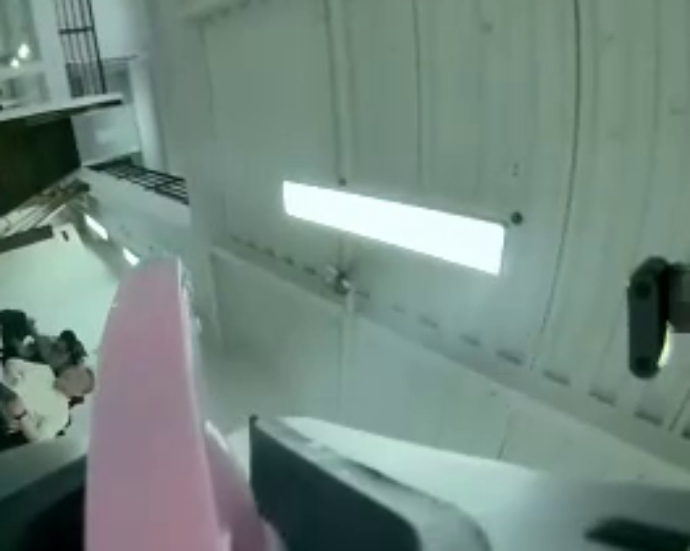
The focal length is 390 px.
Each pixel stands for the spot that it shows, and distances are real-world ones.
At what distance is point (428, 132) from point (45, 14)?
683.4 centimetres

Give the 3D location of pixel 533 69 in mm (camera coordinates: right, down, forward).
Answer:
(825, -803, 1556)

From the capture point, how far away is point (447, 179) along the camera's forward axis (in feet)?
6.587

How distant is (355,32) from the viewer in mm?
1920

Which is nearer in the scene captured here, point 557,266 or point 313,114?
point 557,266

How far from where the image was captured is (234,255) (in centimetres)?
314.9

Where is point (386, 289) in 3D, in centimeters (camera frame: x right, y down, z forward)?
(25.7, 8.8, 253.4)

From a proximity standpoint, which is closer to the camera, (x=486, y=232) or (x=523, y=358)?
(x=486, y=232)

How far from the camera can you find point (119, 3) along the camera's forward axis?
5326 mm

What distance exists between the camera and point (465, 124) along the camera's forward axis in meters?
1.834

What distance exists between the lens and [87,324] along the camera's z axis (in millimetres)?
3747

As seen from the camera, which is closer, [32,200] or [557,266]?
[557,266]

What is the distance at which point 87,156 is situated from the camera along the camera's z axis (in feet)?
18.953

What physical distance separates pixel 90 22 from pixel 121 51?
826mm

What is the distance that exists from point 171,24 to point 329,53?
1363 mm

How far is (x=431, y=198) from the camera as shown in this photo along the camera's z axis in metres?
2.098

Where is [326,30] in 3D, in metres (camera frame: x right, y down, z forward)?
(-0.027, -1.351, 2.005)

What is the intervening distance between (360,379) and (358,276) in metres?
0.783

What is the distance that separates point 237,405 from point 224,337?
2.837 feet

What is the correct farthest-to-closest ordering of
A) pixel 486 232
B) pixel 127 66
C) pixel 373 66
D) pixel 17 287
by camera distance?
1. pixel 127 66
2. pixel 17 287
3. pixel 373 66
4. pixel 486 232

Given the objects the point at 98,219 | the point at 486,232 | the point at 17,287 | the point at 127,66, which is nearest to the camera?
the point at 486,232

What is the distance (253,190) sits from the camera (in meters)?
2.943

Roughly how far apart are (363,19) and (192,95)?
1.550 meters
